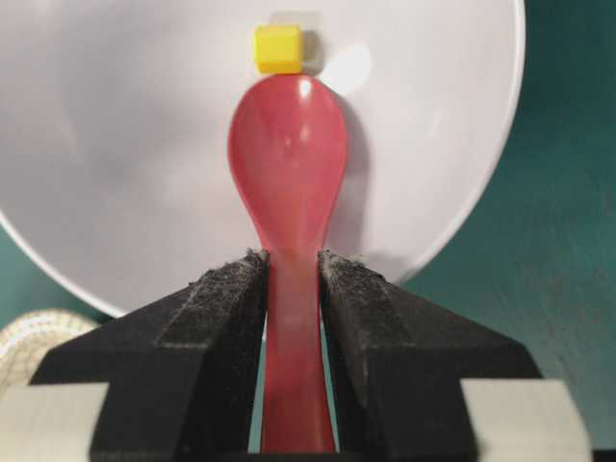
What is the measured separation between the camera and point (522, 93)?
8.55 inches

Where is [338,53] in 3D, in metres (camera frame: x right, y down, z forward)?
(0.011, -0.061, 0.204)

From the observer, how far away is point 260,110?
0.20m

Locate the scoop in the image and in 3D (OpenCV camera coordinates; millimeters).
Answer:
(290, 145), at (-4, -29, 192)

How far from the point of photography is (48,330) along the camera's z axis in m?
0.22

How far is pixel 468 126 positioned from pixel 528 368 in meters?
0.09

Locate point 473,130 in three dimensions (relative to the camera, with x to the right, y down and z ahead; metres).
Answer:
(0.044, -0.028, 0.161)

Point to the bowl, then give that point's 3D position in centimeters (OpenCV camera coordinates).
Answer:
(124,145), at (-5.8, -3.1, 20.3)

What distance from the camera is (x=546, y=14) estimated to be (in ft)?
0.70

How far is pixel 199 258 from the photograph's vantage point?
0.19m

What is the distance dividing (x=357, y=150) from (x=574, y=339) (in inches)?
4.34

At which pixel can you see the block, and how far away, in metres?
[277, 47], 0.194 metres

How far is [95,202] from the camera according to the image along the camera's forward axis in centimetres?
18.9

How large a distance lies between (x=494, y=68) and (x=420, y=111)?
2.9cm

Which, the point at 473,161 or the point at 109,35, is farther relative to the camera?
the point at 109,35

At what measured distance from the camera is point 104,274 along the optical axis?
0.575 feet

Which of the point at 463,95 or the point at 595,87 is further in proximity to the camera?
the point at 595,87

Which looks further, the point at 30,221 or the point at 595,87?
the point at 595,87

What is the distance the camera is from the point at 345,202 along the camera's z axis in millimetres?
188

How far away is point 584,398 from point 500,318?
0.04 meters
